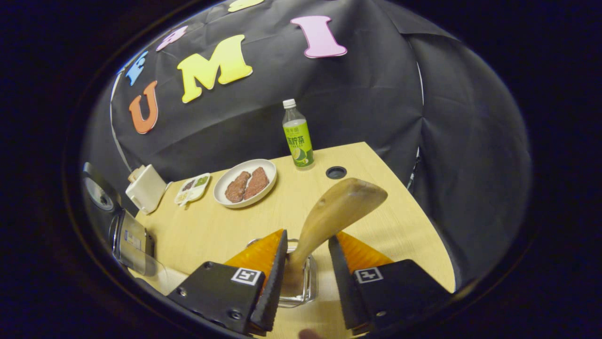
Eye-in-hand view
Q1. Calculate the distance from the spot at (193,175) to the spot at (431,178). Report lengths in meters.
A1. 1.292

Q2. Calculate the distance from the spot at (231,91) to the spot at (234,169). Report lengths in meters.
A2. 0.366

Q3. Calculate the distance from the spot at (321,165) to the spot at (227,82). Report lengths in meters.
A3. 0.535

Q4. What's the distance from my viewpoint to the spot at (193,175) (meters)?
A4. 0.660

